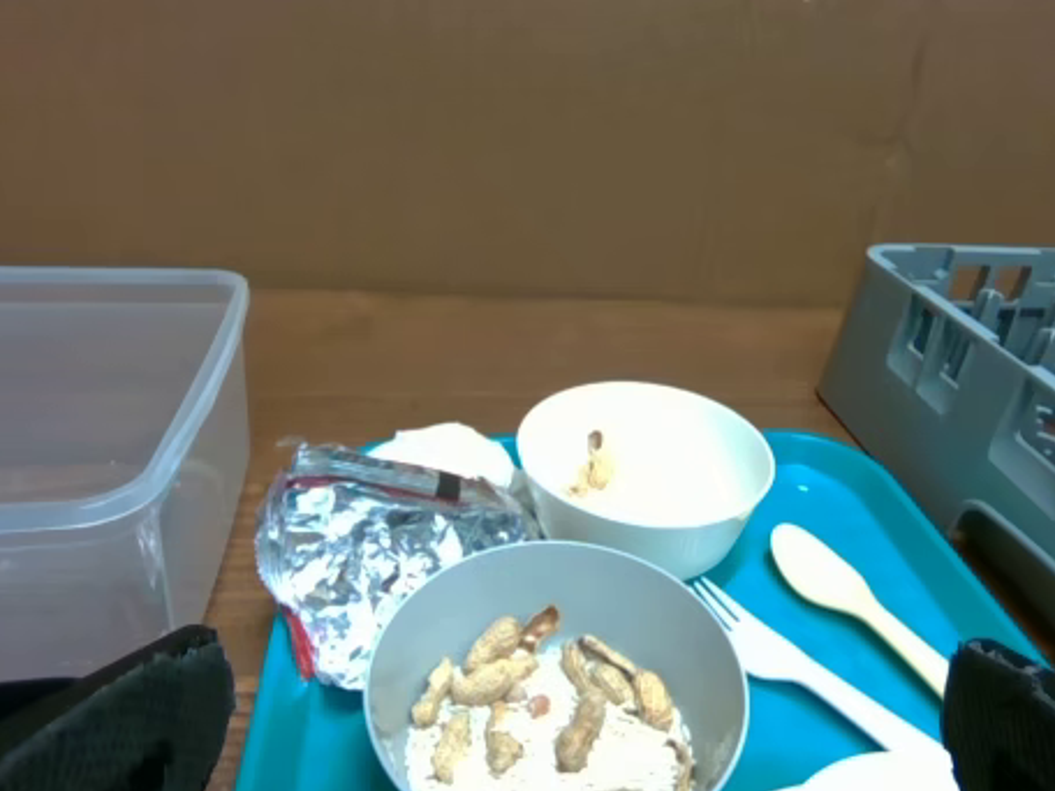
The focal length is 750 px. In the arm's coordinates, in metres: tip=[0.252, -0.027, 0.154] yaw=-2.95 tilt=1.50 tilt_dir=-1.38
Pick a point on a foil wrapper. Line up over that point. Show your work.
Foil wrapper: pixel (369, 523)
Spot straight below the gripper: below the picture
Error right in the picture ~ -0.074 m
Error up in the picture ~ 0.162 m
Picture right, in the arm's axes = (cos(yaw), sin(yaw)) = (cos(-2.95), sin(-2.95)) = (-0.982, -0.190)
Picture up, in the arm's axes = (-sin(yaw), cos(yaw)) = (0.190, -0.982)
Move = error right * picture right + error up * picture up = -0.074 * (-0.982, -0.190) + 0.162 * (0.190, -0.982) = (0.103, -0.145) m
Goal = tip + move = (0.252, -0.027) + (0.103, -0.145) = (0.355, -0.172) m
Length of the move = sqrt(0.103**2 + (-0.145)**2) = 0.178 m
Already lined up (within 0.02 m)? 0.178 >= 0.02, so no
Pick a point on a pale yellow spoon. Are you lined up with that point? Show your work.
Pale yellow spoon: pixel (815, 572)
Spot straight below the gripper: below the picture
Error right in the picture ~ 0.118 m
Error up in the picture ~ 0.191 m
Picture right, in the arm's axes = (cos(yaw), sin(yaw)) = (cos(-2.95), sin(-2.95)) = (-0.982, -0.190)
Picture up, in the arm's axes = (-sin(yaw), cos(yaw)) = (0.190, -0.982)
Move = error right * picture right + error up * picture up = 0.118 * (-0.982, -0.190) + 0.191 * (0.190, -0.982) = (-0.080, -0.210) m
Goal = tip + move = (0.252, -0.027) + (-0.080, -0.210) = (0.172, -0.237) m
Length of the move = sqrt((-0.080)**2 + (-0.210)**2) = 0.225 m
Lined up (within 0.02 m)? 0.225 >= 0.02, so no
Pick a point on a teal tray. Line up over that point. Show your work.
Teal tray: pixel (313, 769)
Spot straight below the gripper: below the picture
Error right in the picture ~ -0.075 m
Error up in the picture ~ 0.089 m
Picture right, in the arm's axes = (cos(yaw), sin(yaw)) = (cos(-2.95), sin(-2.95)) = (-0.982, -0.190)
Picture up, in the arm's axes = (-sin(yaw), cos(yaw)) = (0.190, -0.982)
Move = error right * picture right + error up * picture up = -0.075 * (-0.982, -0.190) + 0.089 * (0.190, -0.982) = (0.091, -0.073) m
Goal = tip + move = (0.252, -0.027) + (0.091, -0.073) = (0.343, -0.100) m
Length of the move = sqrt(0.091**2 + (-0.073)**2) = 0.117 m
Already lined up (within 0.02 m)? 0.117 >= 0.02, so no
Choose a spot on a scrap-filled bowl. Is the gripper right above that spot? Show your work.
Scrap-filled bowl: pixel (621, 600)
Spot straight below the gripper: below the picture
Error right in the picture ~ 0.025 m
Error up in the picture ~ 0.144 m
Picture right, in the arm's axes = (cos(yaw), sin(yaw)) = (cos(-2.95), sin(-2.95)) = (-0.982, -0.190)
Picture up, in the arm's axes = (-sin(yaw), cos(yaw)) = (0.190, -0.982)
Move = error right * picture right + error up * picture up = 0.025 * (-0.982, -0.190) + 0.144 * (0.190, -0.982) = (0.003, -0.146) m
Goal = tip + move = (0.252, -0.027) + (0.003, -0.146) = (0.255, -0.173) m
Length of the move = sqrt(0.003**2 + (-0.146)**2) = 0.146 m
Lined up (within 0.02 m)? 0.146 >= 0.02, so no
